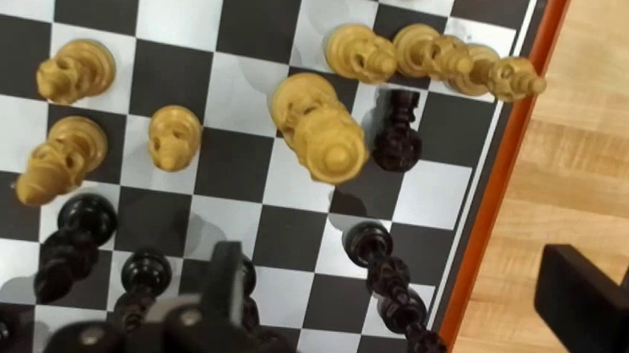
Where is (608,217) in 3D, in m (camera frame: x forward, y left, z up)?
(0.374, -0.198, -0.028)

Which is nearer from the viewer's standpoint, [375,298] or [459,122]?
[459,122]

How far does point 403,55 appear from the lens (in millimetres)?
285

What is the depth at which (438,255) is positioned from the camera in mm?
335

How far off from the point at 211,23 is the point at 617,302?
0.220 meters

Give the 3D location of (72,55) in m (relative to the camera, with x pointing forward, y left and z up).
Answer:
(0.252, 0.114, 0.057)

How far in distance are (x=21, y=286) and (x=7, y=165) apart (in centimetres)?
7.2

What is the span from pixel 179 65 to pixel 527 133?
0.214m

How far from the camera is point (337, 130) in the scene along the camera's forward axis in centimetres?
19.9

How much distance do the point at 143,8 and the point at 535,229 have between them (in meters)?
0.278

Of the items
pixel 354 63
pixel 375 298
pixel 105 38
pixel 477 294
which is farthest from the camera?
pixel 477 294

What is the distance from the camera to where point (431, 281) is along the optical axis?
340 mm

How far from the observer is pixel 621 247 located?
384mm

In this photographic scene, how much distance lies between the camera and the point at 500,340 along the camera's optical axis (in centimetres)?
39.1

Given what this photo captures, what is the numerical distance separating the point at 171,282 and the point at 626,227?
0.306 metres

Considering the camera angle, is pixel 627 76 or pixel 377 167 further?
pixel 627 76

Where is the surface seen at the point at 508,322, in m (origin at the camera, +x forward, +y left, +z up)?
(0.387, -0.138, -0.104)

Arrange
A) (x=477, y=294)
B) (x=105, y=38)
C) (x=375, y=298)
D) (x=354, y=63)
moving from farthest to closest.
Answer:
1. (x=477, y=294)
2. (x=375, y=298)
3. (x=105, y=38)
4. (x=354, y=63)

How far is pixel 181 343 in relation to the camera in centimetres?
10.3

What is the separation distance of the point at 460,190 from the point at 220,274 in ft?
0.730

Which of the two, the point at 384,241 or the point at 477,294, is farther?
the point at 477,294

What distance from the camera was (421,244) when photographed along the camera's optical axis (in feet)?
1.086

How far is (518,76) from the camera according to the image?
0.831 ft
